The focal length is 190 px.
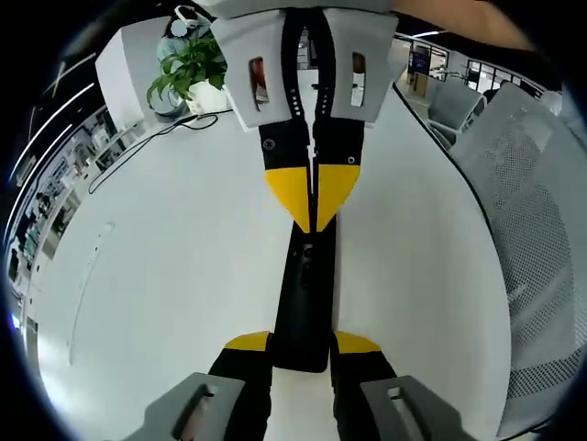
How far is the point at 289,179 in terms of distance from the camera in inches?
3.57

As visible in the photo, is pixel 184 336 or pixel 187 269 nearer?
pixel 184 336

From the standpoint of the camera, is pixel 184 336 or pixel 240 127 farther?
pixel 240 127

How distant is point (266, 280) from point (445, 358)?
0.165 metres

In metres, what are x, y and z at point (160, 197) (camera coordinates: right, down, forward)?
(-0.224, -0.059, 0.238)

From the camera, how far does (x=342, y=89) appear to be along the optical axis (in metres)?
0.063

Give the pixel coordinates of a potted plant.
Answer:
(188, 69)

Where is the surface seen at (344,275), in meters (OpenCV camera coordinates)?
(0.033, 0.033, 0.152)

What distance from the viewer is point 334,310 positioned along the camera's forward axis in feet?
0.446

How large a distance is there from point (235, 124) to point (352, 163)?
0.396 meters

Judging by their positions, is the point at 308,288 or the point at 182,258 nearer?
the point at 308,288

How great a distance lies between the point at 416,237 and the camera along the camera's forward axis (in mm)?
165

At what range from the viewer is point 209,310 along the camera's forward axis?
0.140 meters

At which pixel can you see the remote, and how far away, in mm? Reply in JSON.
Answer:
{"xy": [304, 303], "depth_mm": 131}

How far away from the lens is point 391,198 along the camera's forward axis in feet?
0.644

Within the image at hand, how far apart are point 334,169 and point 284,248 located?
99 millimetres

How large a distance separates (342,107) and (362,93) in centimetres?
1.3

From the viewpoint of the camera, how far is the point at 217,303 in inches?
5.65

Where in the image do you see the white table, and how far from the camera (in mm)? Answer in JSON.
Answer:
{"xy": [174, 276], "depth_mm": 160}

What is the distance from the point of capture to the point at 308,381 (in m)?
0.106
